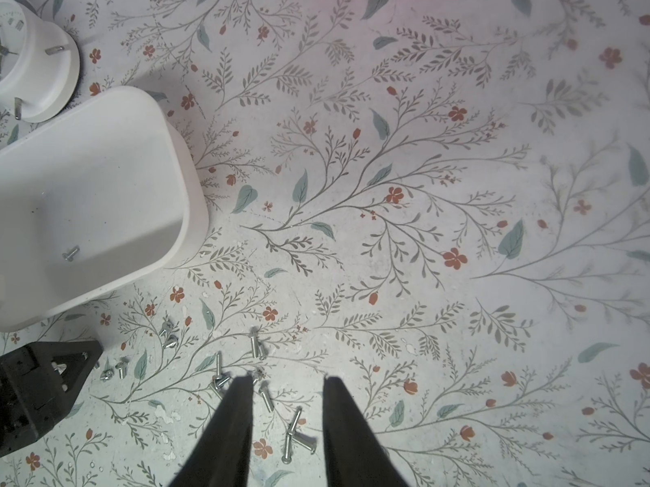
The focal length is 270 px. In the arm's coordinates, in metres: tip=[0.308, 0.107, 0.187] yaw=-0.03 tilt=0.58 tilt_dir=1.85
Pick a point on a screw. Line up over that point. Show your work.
Screw: pixel (288, 437)
Where the gripper would land: (323, 310)
Gap right in the picture ≈ -0.034 m
Gap up in the picture ≈ -0.113 m
Picture right, in the arm's axes = (cos(yaw), sin(yaw)) = (cos(-0.03), sin(-0.03)) = (1.000, -0.030)
Picture up, in the arm's axes = (-sin(yaw), cos(yaw)) = (0.030, 1.000)
Move = gap right × picture right + gap up × picture up = -0.034 × (1.000, -0.030) + (-0.113) × (0.030, 1.000) = (-0.037, -0.112) m
Goal = tip + move = (0.308, 0.107) + (-0.037, -0.112) = (0.271, -0.005) m
Distance to move = √((-0.037)² + (-0.112)²) = 0.118 m
Already lined up (within 0.02 m)? 0.118 ≥ 0.02, so no
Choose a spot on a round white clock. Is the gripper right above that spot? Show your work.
Round white clock: pixel (14, 54)
Where the gripper would land: (323, 310)
Gap right in the picture ≈ -0.331 m
Gap up in the picture ≈ 0.254 m
Picture right, in the arm's axes = (cos(yaw), sin(yaw)) = (cos(-0.03), sin(-0.03)) = (1.000, -0.030)
Picture up, in the arm's axes = (-sin(yaw), cos(yaw)) = (0.030, 1.000)
Move = gap right × picture right + gap up × picture up = -0.331 × (1.000, -0.030) + 0.254 × (0.030, 1.000) = (-0.323, 0.264) m
Goal = tip + move = (0.308, 0.107) + (-0.323, 0.264) = (-0.015, 0.371) m
Distance to move = √((-0.323)² + 0.264²) = 0.417 m
Lined up (within 0.02 m)? 0.417 ≥ 0.02, so no
